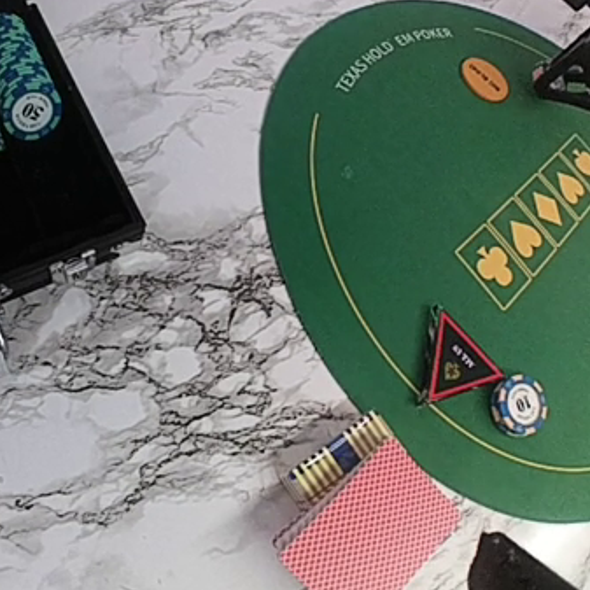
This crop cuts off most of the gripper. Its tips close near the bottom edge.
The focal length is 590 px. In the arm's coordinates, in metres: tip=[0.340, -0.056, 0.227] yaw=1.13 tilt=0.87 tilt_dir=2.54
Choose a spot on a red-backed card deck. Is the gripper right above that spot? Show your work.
Red-backed card deck: at (354, 548)
Where the gripper would land: (148, 541)
Gap right in the image ≈ 0.102 m
Gap up in the image ≈ -0.007 m
Image right, in the arm's axes = (cos(yaw), sin(yaw)) = (cos(1.13), sin(1.13)) = (0.427, 0.904)
Image up, in the arm's axes = (-sin(yaw), cos(yaw)) = (-0.904, 0.427)
Move = gap right × image right + gap up × image up = 0.102 × (0.427, 0.904) + (-0.007) × (-0.904, 0.427) = (0.050, 0.089) m
New position = tip + move = (0.340, -0.056) + (0.050, 0.089) = (0.390, 0.033) m
Distance to move = √(0.050² + 0.089²) = 0.102 m
Lined up (within 0.02 m)? 0.102 ≥ 0.02, so no
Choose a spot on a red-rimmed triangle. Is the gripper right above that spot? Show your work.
Red-rimmed triangle: at (459, 366)
Where the gripper would land: (148, 541)
Gap right in the image ≈ 0.192 m
Gap up in the image ≈ 0.097 m
Image right, in the arm's axes = (cos(yaw), sin(yaw)) = (cos(1.13), sin(1.13)) = (0.427, 0.904)
Image up, in the arm's axes = (-sin(yaw), cos(yaw)) = (-0.904, 0.427)
Move = gap right × image right + gap up × image up = 0.192 × (0.427, 0.904) + 0.097 × (-0.904, 0.427) = (-0.006, 0.215) m
New position = tip + move = (0.340, -0.056) + (-0.006, 0.215) = (0.334, 0.159) m
Distance to move = √((-0.006)² + 0.215²) = 0.215 m
Lined up (within 0.02 m)? 0.215 ≥ 0.02, so no
